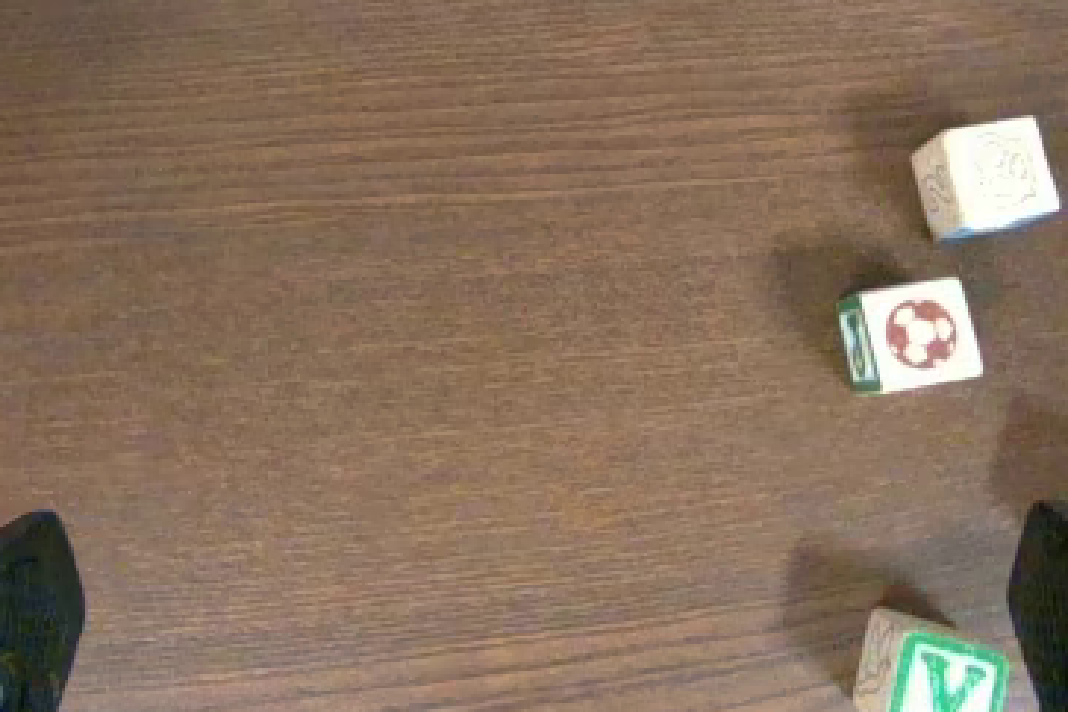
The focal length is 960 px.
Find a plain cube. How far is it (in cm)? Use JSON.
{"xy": [984, 178], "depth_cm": 29.0}
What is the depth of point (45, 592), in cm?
8.9
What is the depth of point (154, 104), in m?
0.34
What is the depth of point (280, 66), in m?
0.34
